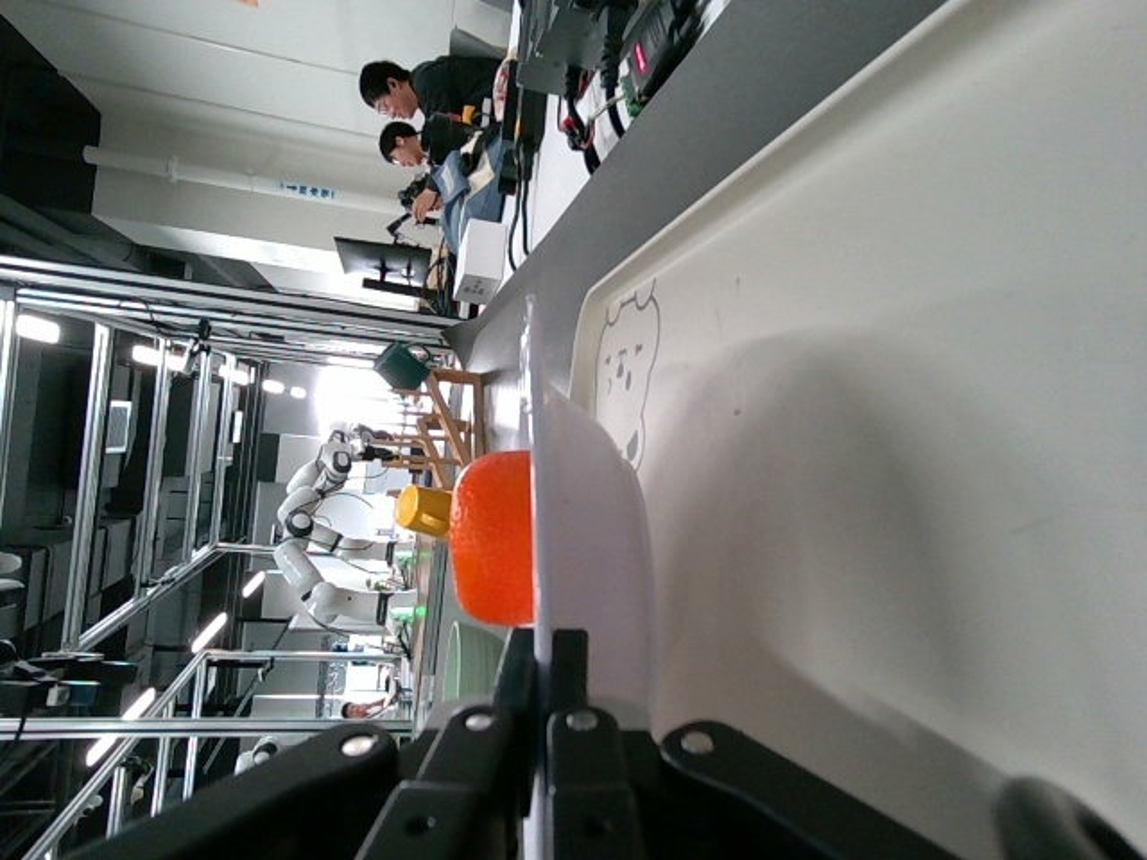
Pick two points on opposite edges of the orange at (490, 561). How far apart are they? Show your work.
Physical size ≈ 5.5 cm
Endpoints: (488, 454), (492, 623)
Size in pixels = √((492 − 488)² + (623 − 454)²) = 169 px
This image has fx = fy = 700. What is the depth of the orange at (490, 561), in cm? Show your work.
Depth = focal length × physical size / size in pixels = 700 × 5.5 / 169 = 22.8 cm
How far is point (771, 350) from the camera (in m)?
0.22
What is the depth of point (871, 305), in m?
0.17
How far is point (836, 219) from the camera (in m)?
0.19
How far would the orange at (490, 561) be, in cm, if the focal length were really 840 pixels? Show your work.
Depth = focal length × physical size / size in pixels = 840 × 5.5 / 169 = 27.3 cm
